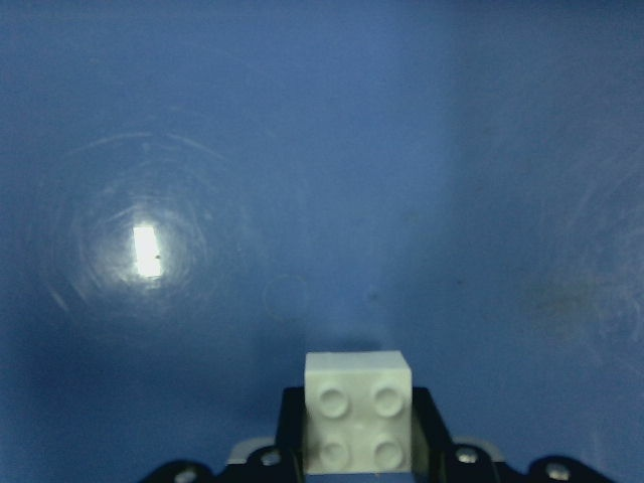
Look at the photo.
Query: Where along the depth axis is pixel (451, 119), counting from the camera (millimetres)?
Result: 160 millimetres
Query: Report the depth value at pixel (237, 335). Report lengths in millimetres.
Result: 167 millimetres
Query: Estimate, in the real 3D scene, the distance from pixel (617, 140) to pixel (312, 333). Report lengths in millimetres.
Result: 127 millimetres
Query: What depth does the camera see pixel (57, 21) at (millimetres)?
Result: 151 millimetres
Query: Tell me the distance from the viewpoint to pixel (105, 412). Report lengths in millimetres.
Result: 170 millimetres
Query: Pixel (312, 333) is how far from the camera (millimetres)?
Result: 168 millimetres
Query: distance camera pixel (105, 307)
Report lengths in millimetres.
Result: 165 millimetres
